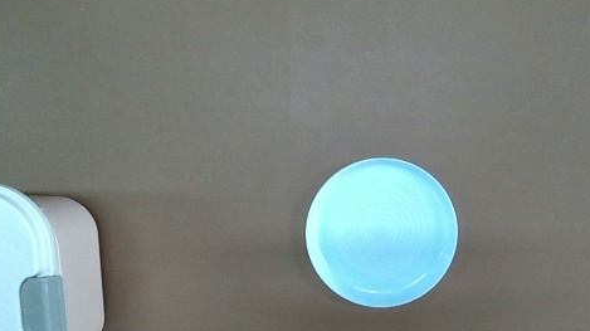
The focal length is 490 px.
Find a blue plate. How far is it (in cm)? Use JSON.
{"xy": [380, 220], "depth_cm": 60.3}
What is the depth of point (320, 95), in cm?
57.9
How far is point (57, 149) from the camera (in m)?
0.59
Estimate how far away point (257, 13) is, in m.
0.56
